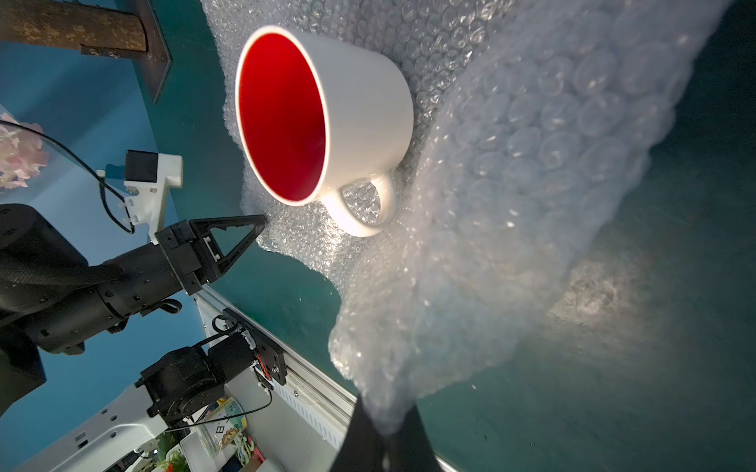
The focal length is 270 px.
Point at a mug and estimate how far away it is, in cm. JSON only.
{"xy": [324, 100], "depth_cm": 11.8}
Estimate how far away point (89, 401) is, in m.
0.618
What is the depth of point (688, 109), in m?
0.106
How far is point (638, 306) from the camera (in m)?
0.136
